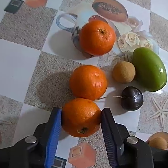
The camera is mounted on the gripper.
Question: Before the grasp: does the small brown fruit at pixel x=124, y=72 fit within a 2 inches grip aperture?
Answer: yes

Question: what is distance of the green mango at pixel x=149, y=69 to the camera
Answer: approximately 5.9 inches

